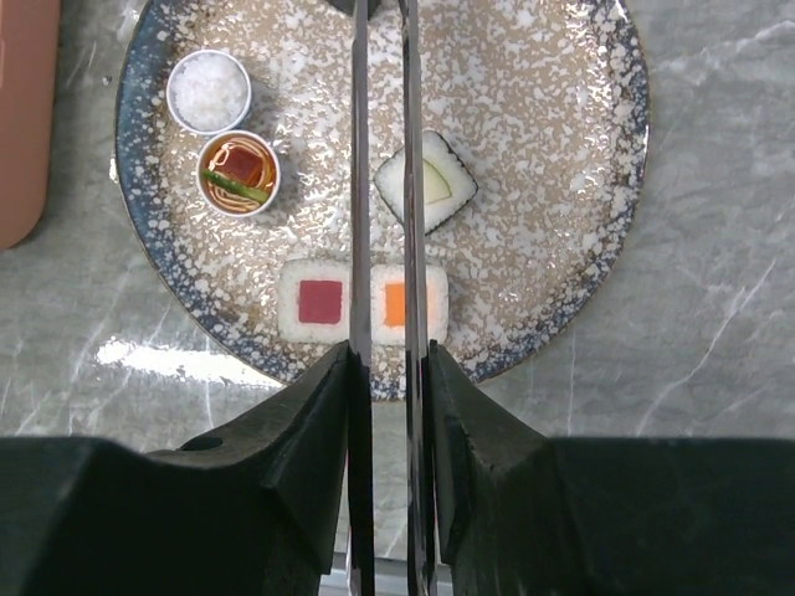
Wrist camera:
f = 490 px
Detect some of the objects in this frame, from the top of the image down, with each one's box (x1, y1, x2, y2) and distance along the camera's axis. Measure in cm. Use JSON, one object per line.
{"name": "speckled round plate", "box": [117, 0, 648, 381], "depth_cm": 25.5}
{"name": "small white rice bowl", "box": [166, 50, 252, 135], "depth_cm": 23.3}
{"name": "white square sushi", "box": [374, 130, 478, 233], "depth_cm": 23.6}
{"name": "small noodle soup bowl", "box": [195, 130, 281, 219], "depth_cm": 23.8}
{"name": "white square sushi", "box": [277, 258, 350, 344], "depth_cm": 23.8}
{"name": "white square sushi", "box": [371, 266, 448, 346], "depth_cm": 24.0}

